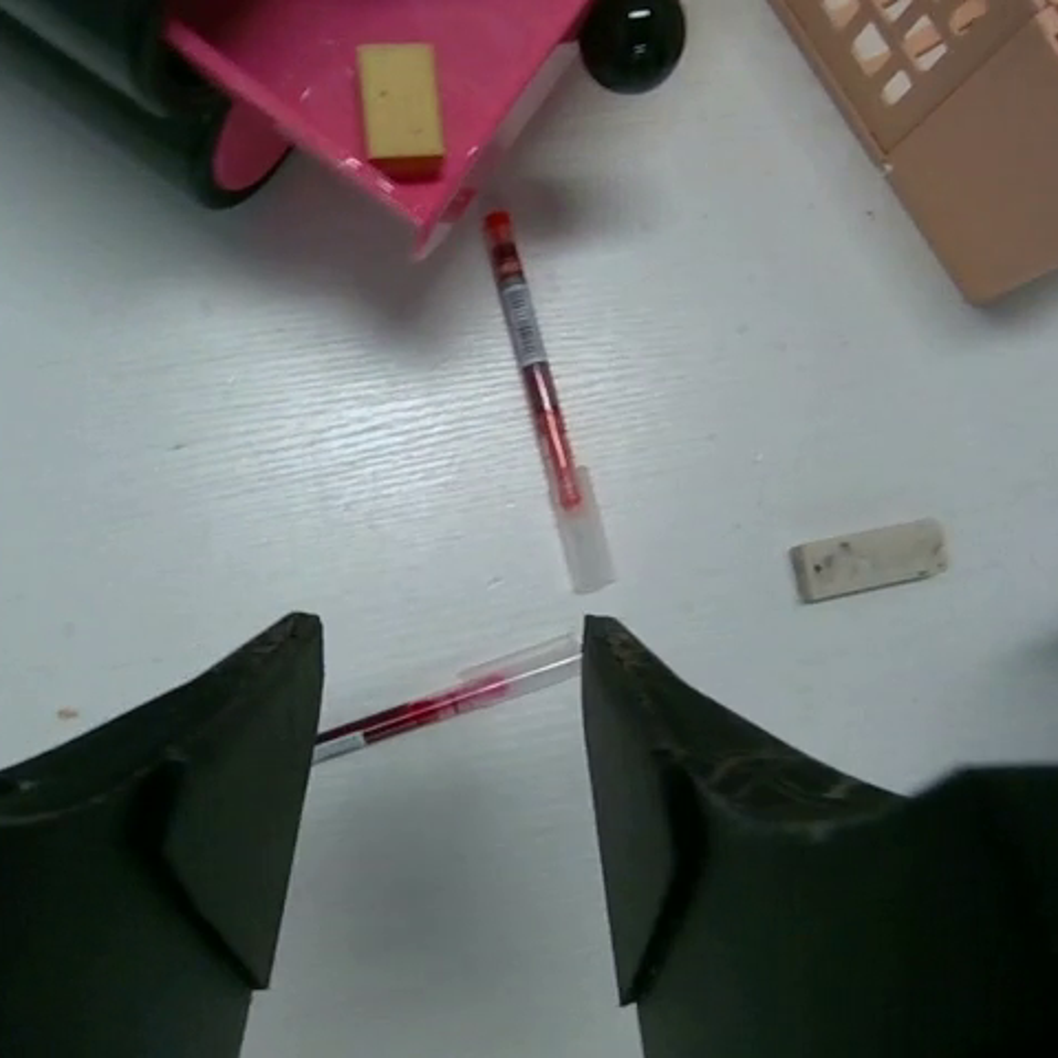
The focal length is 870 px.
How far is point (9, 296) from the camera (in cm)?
31.0
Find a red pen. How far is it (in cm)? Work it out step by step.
Pixel: (571, 486)
Opposite edges: (500, 212), (596, 588)
Apparent size = √((596 − 500)² + (588 − 212)²) = 388 px
Physical size ≈ 14.2 cm
Depth = focal length × physical size ÷ apparent size = 870 × 14.2 ÷ 388 = 31.8 cm
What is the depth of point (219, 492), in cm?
31.0
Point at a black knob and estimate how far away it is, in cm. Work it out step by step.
Pixel: (631, 38)
Opposite edges: (580, 47), (682, 47)
Apparent size = 682 − 580 = 102 px
Physical size ≈ 2.8 cm
Depth = focal length × physical size ÷ apparent size = 870 × 2.8 ÷ 102 = 23.9 cm
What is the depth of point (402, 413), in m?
0.317
